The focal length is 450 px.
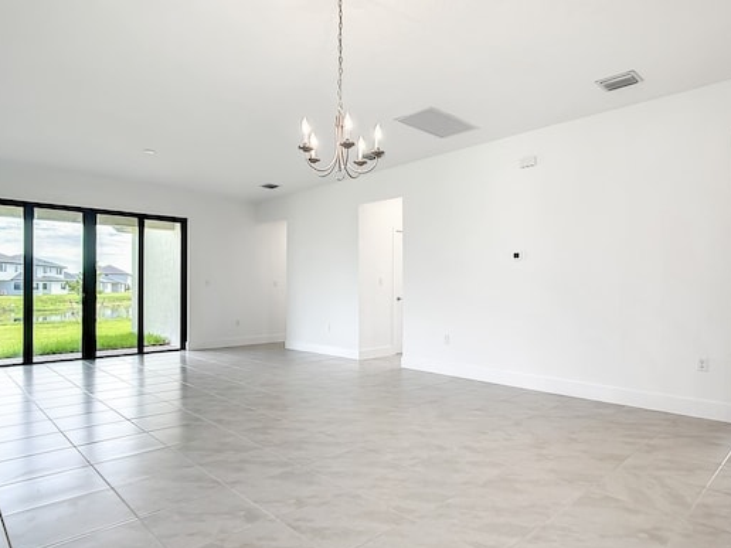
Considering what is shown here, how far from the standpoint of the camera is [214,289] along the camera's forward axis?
8791mm

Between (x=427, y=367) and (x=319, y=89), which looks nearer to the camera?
(x=319, y=89)

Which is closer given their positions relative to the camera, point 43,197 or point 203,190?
point 43,197

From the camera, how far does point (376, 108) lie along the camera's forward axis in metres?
4.46

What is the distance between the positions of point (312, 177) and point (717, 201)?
5341 mm

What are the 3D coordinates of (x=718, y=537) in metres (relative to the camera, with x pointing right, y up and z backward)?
(1.63, -1.21, -1.97)

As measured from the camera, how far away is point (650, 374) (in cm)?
415

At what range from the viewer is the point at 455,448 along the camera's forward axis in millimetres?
3130

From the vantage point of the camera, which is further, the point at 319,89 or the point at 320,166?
the point at 320,166

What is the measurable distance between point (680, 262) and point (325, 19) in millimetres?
3644

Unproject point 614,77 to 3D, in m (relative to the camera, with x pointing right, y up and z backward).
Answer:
(2.09, 1.65, -3.80)

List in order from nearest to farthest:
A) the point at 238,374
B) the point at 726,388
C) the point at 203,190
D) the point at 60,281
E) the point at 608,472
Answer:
the point at 608,472
the point at 726,388
the point at 238,374
the point at 60,281
the point at 203,190

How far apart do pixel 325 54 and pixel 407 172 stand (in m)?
3.17

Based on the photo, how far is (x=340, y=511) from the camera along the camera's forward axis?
2.24 meters

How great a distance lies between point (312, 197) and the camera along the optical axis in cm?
811

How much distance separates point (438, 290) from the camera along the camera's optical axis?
6.06m

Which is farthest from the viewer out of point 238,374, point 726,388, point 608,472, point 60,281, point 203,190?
point 203,190

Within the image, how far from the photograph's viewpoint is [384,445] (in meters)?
3.21

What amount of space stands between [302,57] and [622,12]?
2.20 meters

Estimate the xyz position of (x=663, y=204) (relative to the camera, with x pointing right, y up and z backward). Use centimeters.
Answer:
(278, 64, -414)

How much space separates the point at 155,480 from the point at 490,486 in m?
1.97

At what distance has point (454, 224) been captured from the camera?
5.89 metres

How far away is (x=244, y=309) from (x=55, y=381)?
3.96 m
